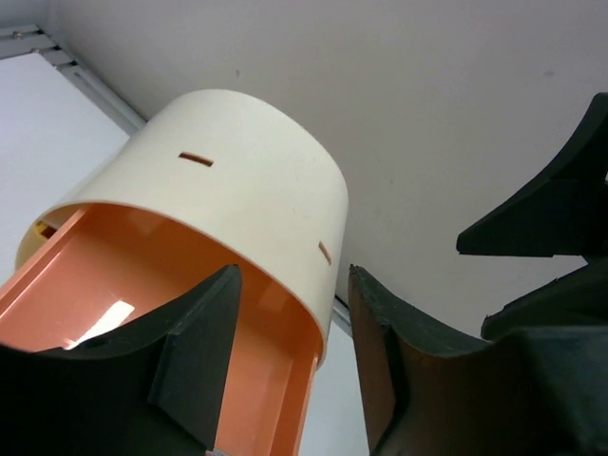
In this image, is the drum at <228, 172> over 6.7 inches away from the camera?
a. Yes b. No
a. Yes
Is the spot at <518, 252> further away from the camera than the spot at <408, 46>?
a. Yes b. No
b. No
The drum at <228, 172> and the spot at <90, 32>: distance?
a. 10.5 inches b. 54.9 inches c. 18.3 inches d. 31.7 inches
c. 18.3 inches
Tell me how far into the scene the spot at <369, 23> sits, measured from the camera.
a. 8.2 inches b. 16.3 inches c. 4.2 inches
b. 16.3 inches
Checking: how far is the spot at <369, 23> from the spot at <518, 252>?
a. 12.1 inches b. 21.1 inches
a. 12.1 inches
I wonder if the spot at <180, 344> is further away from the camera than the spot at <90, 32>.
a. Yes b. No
b. No
